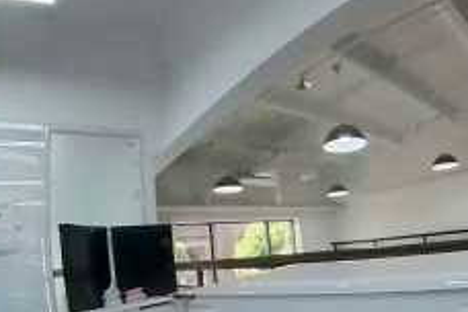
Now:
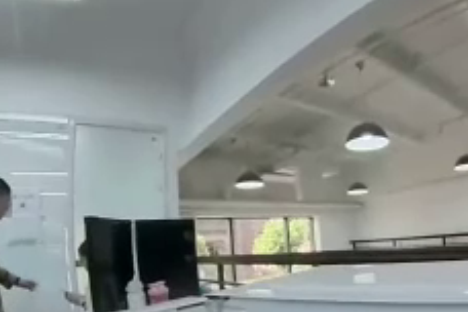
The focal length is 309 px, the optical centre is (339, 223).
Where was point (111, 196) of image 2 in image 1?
[88, 203]
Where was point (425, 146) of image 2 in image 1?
[403, 147]
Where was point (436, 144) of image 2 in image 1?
[413, 145]
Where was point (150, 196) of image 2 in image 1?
[127, 202]
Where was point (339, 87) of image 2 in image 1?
[316, 89]
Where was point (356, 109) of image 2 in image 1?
[333, 112]
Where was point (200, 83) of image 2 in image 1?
[175, 87]
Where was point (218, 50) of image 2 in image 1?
[194, 53]
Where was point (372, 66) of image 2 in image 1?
[348, 68]
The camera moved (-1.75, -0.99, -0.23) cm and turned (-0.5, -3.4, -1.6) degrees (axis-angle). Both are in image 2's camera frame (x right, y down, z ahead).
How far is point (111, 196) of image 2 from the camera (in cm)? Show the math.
In image 1: (88, 203)
Lens distortion: too large to triangulate
Depth ≈ 266.8 cm
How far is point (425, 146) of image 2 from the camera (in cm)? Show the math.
In image 1: (403, 147)
Lens distortion: small
Corrected for the turn = (403, 147) rotated by (0.5, 3.4, 1.6) degrees = (425, 145)
Parallax in y = 145 - 146 = -1 px, too small to triangulate
Depth ≈ 531.9 cm
